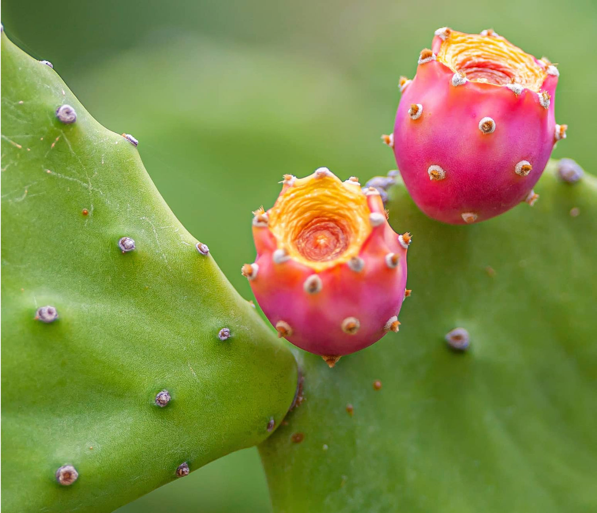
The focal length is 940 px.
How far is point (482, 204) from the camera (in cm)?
26.9
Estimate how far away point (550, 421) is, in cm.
30.9
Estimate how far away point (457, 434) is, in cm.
30.2
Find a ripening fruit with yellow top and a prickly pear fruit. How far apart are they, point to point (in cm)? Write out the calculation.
Ripening fruit with yellow top: pixel (328, 264), depth ≈ 22.8 cm
Prickly pear fruit: pixel (475, 126), depth ≈ 25.1 cm
Offset in the image plane ≈ 5.4 cm
Depth offset = 25.1 − 22.8 = 2.3 cm
Straight-line distance = √(offset in the image plane² + depth offset²) = √(5.4² + 2.3²) = 5.9 cm
